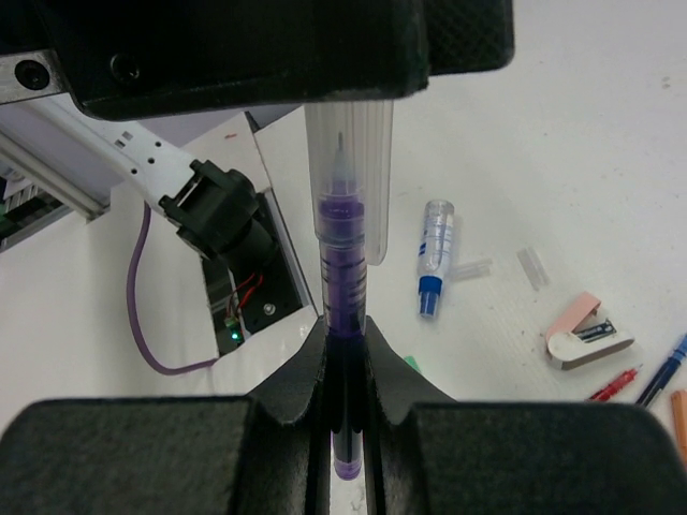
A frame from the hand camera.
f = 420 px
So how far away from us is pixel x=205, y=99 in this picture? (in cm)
7.5 centimeters.

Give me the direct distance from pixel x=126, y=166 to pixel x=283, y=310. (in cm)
21.3 centimeters.

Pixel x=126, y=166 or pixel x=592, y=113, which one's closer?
Pixel x=126, y=166.

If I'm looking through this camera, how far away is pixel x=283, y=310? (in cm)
47.5 centimeters.

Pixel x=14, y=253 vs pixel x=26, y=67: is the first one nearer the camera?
No.

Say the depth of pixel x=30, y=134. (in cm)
59.1 centimeters.

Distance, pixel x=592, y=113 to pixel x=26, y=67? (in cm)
53.1 centimeters.

